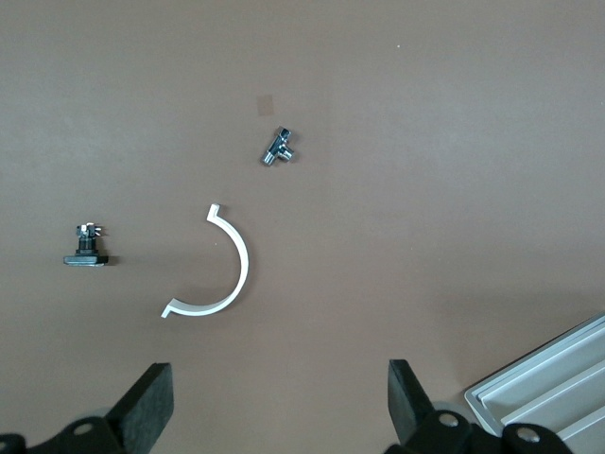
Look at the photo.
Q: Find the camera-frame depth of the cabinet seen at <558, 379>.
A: ~55.2 cm
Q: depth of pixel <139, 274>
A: ~57.6 cm
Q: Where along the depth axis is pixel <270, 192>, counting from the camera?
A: ~56.2 cm
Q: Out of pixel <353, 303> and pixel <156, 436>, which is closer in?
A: Pixel <156, 436>
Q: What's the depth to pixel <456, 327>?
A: ~59.3 cm
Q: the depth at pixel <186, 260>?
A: ~57.4 cm
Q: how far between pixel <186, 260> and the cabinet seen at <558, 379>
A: ~59.9 cm
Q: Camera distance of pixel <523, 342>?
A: ~59.6 cm
